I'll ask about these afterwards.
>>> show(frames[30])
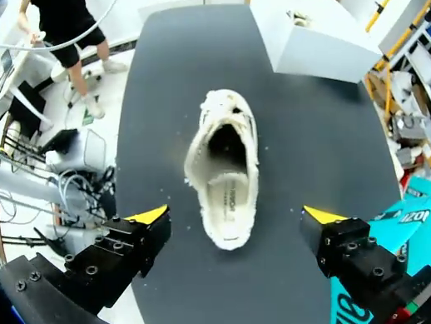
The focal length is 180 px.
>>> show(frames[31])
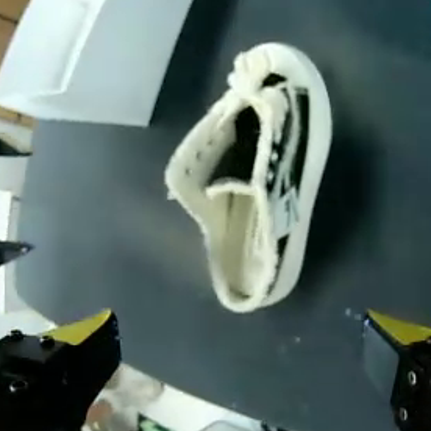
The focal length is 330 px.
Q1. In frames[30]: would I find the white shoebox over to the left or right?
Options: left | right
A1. right

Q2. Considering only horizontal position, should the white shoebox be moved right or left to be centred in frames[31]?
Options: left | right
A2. right

